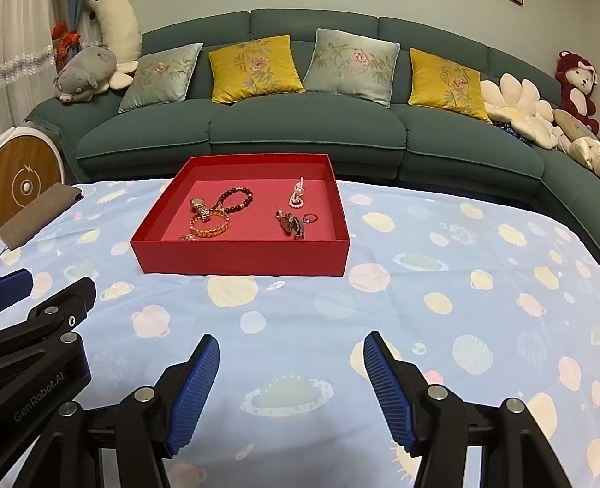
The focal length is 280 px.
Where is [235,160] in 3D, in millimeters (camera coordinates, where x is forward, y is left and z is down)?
(465, 109, -143)

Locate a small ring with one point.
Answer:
[311, 217]

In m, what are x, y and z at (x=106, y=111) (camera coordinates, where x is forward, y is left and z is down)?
(1.109, 0.995, -0.716)

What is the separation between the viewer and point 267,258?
0.955 ft

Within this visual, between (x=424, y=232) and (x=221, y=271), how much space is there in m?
0.28

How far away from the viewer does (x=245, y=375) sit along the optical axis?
217 millimetres

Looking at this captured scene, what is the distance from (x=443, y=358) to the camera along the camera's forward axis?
8.90 inches

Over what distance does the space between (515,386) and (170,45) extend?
77.57 inches

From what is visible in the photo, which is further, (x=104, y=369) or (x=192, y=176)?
(x=192, y=176)

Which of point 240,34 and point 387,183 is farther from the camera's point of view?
point 240,34

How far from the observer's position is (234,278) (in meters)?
0.30

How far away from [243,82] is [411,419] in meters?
1.35

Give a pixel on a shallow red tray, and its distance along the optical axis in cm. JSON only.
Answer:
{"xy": [243, 265], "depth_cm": 29.6}

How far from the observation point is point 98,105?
3.474 feet

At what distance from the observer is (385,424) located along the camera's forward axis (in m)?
0.18

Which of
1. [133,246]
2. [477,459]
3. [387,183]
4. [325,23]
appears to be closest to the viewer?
[477,459]

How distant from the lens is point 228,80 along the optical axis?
44.37 inches

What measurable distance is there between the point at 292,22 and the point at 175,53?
0.64 metres

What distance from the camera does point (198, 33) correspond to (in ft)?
4.04

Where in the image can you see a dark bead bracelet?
(238, 199)

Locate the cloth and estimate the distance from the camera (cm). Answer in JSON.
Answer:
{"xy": [427, 322], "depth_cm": 26.0}

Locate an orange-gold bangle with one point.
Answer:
(209,228)
